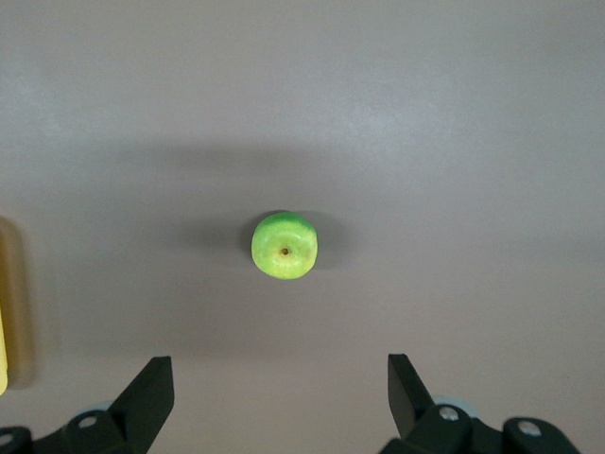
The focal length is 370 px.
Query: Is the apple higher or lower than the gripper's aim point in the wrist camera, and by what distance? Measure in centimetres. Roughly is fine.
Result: up: 2
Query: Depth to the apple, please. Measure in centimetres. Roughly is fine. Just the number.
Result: 42
